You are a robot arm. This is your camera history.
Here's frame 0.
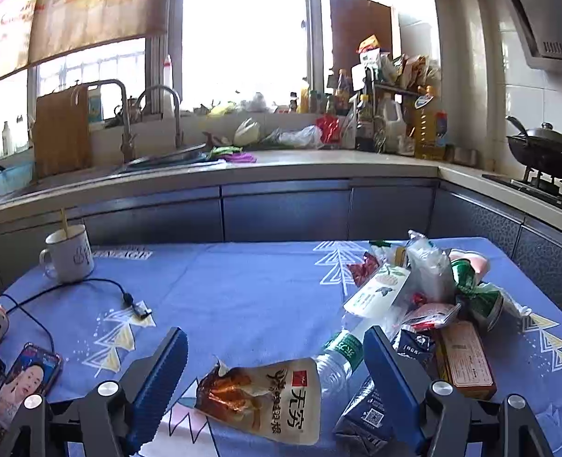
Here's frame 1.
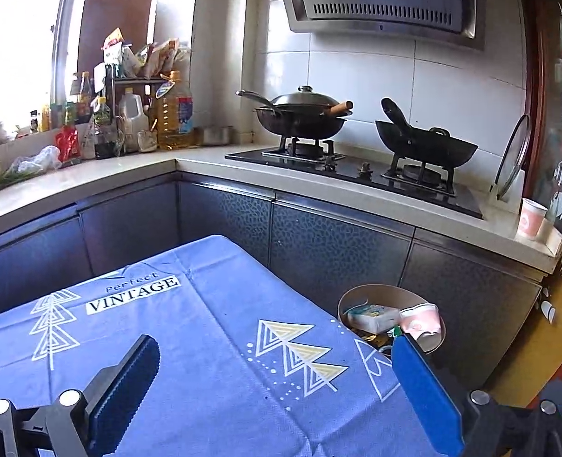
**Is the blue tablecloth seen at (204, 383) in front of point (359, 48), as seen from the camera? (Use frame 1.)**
yes

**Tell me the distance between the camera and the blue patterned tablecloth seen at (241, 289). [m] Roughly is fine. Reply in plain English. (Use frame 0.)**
From the lens, the blue patterned tablecloth seen at (241, 289) is about 0.42 m away.

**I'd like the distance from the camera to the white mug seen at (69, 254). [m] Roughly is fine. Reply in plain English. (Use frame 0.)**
The distance from the camera to the white mug seen at (69, 254) is 0.42 m.

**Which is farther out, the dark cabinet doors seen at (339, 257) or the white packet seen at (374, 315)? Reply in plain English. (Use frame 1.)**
Of the dark cabinet doors seen at (339, 257) and the white packet seen at (374, 315), the one with the larger depth is the dark cabinet doors.

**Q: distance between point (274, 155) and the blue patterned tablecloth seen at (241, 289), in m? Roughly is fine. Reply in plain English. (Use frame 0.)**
The straight-line distance between point (274, 155) and the blue patterned tablecloth seen at (241, 289) is 0.63 m.

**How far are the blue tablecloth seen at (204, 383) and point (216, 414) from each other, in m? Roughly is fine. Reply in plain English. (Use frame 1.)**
Going straight from the blue tablecloth seen at (204, 383) to point (216, 414) covers 0.05 m.

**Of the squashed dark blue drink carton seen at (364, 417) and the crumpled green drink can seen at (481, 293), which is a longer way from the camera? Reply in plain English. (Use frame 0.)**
Between the squashed dark blue drink carton seen at (364, 417) and the crumpled green drink can seen at (481, 293), the more distant from the lens is the crumpled green drink can.

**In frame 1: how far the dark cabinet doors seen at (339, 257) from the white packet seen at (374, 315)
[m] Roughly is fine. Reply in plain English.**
The white packet seen at (374, 315) lies at a distance from the dark cabinet doors seen at (339, 257) of about 0.26 m.

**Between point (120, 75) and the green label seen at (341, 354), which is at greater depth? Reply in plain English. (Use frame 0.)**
Seen from the camera, of point (120, 75) and the green label seen at (341, 354) the further one is point (120, 75).

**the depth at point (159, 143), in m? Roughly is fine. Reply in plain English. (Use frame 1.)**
Point (159, 143) lies at roughly 1.08 m from the camera.

